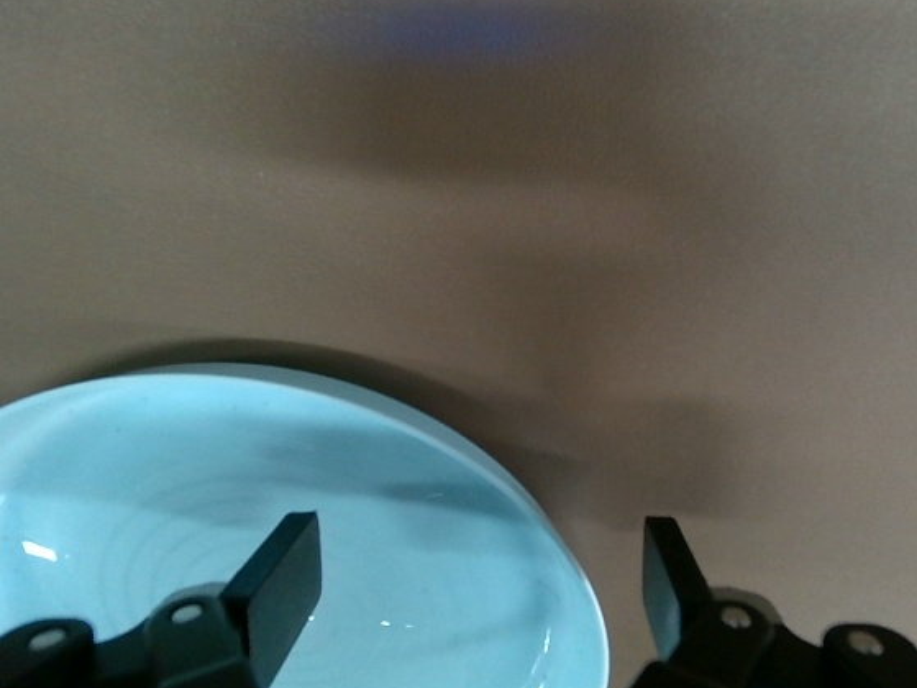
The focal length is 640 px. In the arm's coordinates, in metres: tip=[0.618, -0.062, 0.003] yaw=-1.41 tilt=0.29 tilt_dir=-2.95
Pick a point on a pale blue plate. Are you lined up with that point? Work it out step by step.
Pale blue plate: pixel (143, 481)
Spot straight below the gripper: (487, 535)
Offset right in the picture ≈ -0.086 m
Offset up in the picture ≈ 0.018 m
Picture right, in the arm's axes = (cos(yaw), sin(yaw)) = (cos(-1.41), sin(-1.41)) = (0.160, -0.987)
Picture up, in the arm's axes = (-sin(yaw), cos(yaw)) = (0.987, 0.160)
Move = offset right × picture right + offset up × picture up = -0.086 × (0.160, -0.987) + 0.018 × (0.987, 0.160) = (0.004, 0.088) m
Goal = tip + move = (0.618, -0.062) + (0.004, 0.088) = (0.622, 0.026) m
Length of the move = √(0.004² + 0.088²) = 0.088 m
Lined up (within 0.02 m)? 0.088 ≥ 0.02, so no
